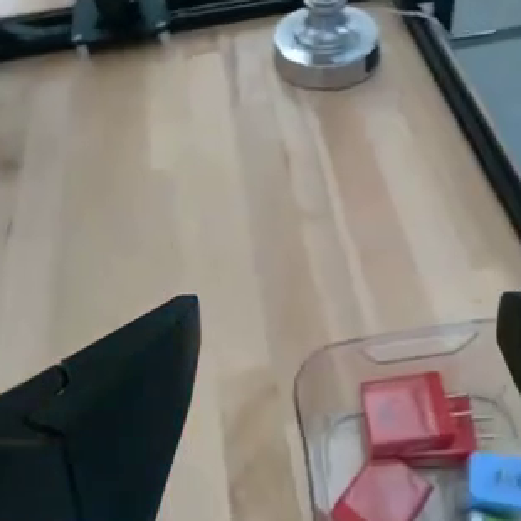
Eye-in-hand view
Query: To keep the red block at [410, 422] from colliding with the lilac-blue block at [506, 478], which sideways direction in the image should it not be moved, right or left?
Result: Right
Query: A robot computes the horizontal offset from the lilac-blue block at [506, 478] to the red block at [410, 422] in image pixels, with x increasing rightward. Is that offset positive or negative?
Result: Negative
